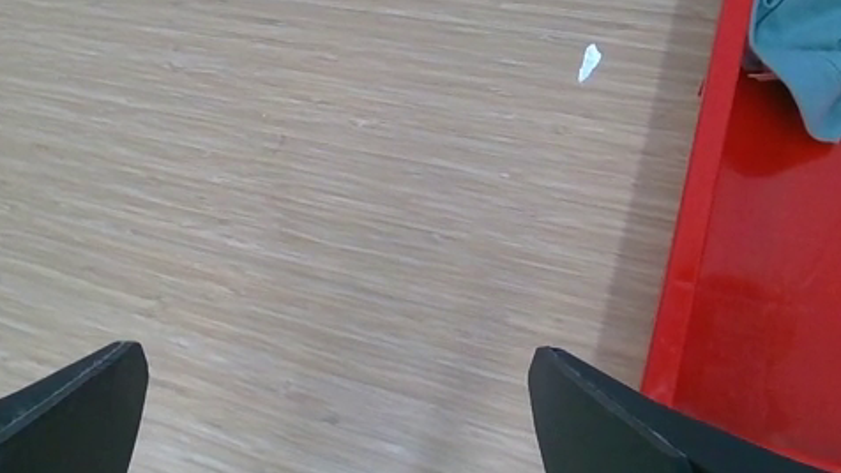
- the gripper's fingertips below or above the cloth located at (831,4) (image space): below
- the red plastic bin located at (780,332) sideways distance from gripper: 23cm to the right
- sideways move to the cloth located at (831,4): 26cm to the right
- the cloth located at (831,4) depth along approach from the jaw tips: 26cm
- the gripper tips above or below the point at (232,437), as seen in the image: above
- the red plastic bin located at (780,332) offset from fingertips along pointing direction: 13cm
